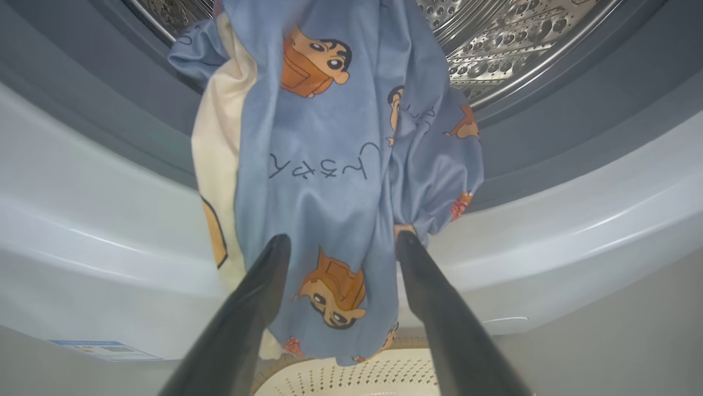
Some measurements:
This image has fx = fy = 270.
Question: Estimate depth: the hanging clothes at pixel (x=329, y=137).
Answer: approximately 12.5cm

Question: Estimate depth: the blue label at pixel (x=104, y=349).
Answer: approximately 26.7cm

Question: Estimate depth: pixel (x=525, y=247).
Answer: approximately 20.0cm

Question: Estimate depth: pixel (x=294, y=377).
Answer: approximately 27.9cm

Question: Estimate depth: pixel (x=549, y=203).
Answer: approximately 17.0cm

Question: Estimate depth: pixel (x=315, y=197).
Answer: approximately 11.7cm

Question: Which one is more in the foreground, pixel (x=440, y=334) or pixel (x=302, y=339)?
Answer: pixel (x=440, y=334)

